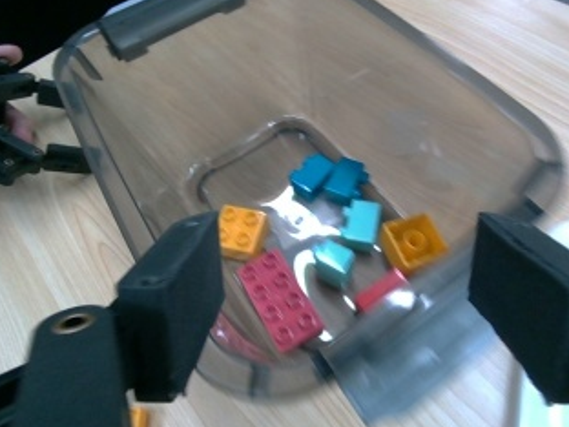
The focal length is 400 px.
The distance from the surface at (46, 278) to the surface at (325, 374) is 26.7 cm.
From the lens, the long red brick at (281, 298) is about 25.2 cm away.
Between the surface at (325, 374) and the surface at (46, 278), the greater distance from the camera belongs to the surface at (46, 278).
Along the depth axis, the surface at (444, 413) lies beyond the surface at (186, 227) by 12.5 cm.
